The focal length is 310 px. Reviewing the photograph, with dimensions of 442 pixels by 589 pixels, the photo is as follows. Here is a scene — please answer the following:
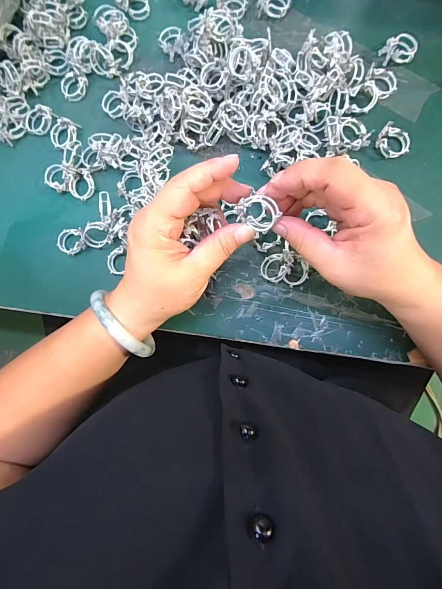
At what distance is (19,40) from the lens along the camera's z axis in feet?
1.025

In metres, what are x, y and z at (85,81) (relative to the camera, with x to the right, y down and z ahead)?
(-0.146, -0.230, 0.322)

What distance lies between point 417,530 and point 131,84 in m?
0.417

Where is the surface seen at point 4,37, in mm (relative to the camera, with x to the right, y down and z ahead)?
(-232, -275, 317)

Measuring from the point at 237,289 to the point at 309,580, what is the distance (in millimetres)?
210

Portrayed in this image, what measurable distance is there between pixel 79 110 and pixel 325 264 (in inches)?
12.31

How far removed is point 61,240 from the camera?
12.16 inches

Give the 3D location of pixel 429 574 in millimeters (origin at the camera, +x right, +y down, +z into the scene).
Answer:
(90, 122, 139)

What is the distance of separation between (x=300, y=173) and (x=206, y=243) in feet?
0.247

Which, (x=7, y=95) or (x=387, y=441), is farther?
(x=7, y=95)

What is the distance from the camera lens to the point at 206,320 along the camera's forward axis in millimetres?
302

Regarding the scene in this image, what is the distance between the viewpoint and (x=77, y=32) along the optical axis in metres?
0.331

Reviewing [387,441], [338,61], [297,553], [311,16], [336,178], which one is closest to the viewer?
[297,553]

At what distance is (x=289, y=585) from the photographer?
132 mm

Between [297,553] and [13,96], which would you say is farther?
[13,96]

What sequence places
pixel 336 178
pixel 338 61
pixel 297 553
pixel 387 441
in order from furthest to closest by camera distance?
pixel 338 61 → pixel 387 441 → pixel 336 178 → pixel 297 553

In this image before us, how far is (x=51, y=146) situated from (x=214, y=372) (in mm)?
296

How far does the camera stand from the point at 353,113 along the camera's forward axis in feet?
0.994

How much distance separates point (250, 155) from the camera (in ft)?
1.020

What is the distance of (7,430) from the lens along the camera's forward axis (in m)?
0.228

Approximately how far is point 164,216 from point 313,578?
7.66 inches

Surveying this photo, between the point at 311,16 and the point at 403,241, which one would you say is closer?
the point at 403,241

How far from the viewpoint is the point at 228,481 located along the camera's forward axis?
0.157 m
